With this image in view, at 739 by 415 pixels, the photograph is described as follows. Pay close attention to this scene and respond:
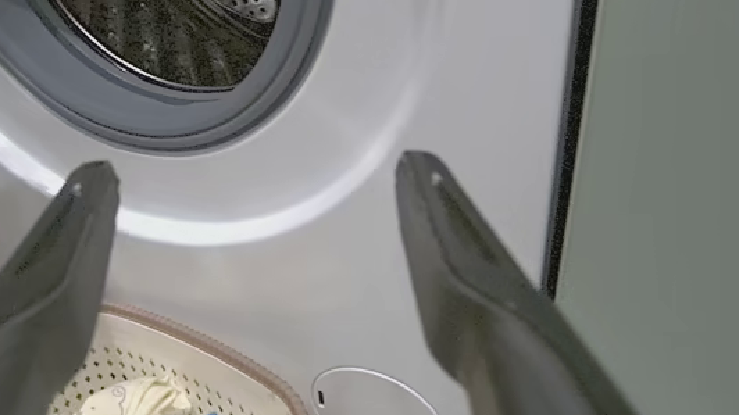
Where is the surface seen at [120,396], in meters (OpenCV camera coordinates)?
(-0.198, 0.150, 0.546)

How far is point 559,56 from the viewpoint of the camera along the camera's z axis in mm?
359

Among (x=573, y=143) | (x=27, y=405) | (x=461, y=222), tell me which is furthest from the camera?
(x=573, y=143)

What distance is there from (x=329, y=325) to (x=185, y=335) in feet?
0.43

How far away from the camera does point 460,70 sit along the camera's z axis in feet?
1.24

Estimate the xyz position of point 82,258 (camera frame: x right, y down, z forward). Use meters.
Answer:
(-0.035, 0.007, 0.082)

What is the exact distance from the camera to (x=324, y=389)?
0.59 metres

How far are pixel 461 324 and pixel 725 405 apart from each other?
44.9cm

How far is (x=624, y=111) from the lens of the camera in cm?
36.8

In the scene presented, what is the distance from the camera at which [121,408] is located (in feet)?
1.76

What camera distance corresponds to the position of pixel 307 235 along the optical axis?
0.49 metres

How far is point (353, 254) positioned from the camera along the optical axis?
487 mm

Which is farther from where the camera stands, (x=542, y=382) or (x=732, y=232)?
(x=732, y=232)

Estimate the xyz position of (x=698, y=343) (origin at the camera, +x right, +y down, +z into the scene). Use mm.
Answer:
(189, 77, 450)

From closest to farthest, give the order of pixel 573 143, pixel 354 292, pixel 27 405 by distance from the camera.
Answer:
pixel 27 405, pixel 573 143, pixel 354 292

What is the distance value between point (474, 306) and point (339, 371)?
0.50m

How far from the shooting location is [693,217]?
396 millimetres

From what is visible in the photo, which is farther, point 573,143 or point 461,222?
point 573,143

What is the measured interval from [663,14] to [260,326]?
0.38m

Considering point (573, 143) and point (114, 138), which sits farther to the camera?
point (114, 138)

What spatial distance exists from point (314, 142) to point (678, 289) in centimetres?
22.9

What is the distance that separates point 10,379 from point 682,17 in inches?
13.24

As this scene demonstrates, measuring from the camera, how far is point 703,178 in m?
0.38
